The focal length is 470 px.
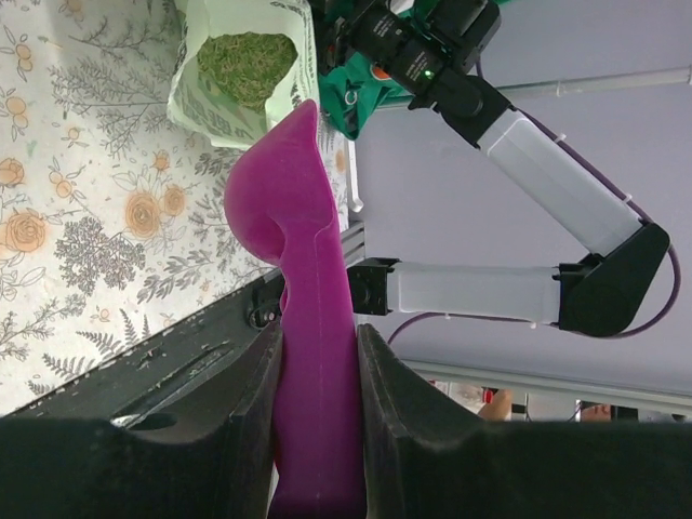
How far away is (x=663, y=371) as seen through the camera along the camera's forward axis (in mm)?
805

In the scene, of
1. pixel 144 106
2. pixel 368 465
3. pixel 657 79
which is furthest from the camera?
pixel 657 79

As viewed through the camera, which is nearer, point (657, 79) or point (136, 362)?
point (136, 362)

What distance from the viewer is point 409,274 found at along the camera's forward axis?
561mm

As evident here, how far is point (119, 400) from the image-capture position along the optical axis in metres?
0.38

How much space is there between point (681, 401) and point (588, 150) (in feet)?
1.47

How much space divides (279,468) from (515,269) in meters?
0.47

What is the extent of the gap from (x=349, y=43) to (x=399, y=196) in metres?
0.41

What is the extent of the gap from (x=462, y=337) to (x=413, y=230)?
23.4cm

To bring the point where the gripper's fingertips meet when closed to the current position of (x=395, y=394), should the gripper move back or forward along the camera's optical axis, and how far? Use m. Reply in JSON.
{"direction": "back", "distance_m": 0.065}

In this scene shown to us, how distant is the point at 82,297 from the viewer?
34.4 centimetres

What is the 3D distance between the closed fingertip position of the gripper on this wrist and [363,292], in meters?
0.43

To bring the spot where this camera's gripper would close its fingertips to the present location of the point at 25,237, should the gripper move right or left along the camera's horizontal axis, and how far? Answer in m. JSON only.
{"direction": "left", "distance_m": 0.207}

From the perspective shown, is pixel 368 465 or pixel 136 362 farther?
pixel 136 362

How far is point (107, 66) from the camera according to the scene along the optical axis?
14.08 inches

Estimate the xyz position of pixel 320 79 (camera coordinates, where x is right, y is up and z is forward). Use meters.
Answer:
(-0.037, 0.255, 0.658)

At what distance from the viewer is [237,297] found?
0.53 meters

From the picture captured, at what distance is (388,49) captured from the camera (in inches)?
20.00

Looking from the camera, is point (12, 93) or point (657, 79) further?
point (657, 79)

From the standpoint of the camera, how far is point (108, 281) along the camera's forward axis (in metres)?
0.37

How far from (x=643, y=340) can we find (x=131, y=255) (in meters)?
0.82

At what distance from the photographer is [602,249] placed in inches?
18.91

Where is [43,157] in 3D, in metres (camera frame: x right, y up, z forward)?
(-0.209, 0.071, 0.311)

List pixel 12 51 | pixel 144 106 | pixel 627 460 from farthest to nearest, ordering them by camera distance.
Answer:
pixel 144 106 → pixel 12 51 → pixel 627 460

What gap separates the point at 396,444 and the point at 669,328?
904mm

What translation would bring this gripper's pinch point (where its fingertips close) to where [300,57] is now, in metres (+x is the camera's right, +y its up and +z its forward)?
(-0.026, 0.170, 0.195)

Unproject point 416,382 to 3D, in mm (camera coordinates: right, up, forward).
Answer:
(14, -24, 91)
